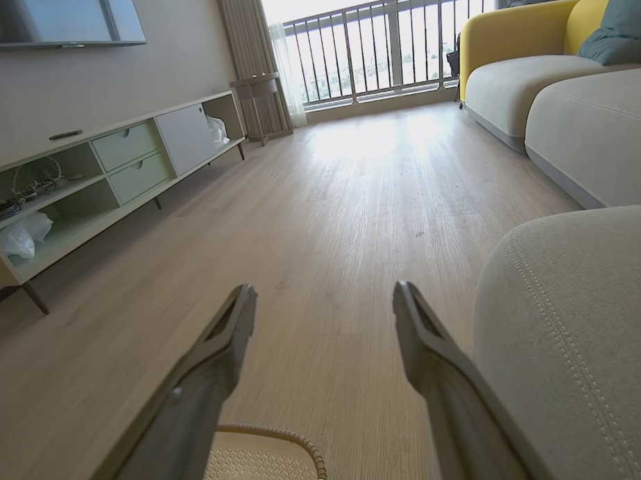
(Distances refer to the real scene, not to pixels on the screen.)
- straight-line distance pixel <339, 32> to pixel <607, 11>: 226 cm
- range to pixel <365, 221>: 130 cm
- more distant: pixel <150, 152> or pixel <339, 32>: pixel <339, 32>
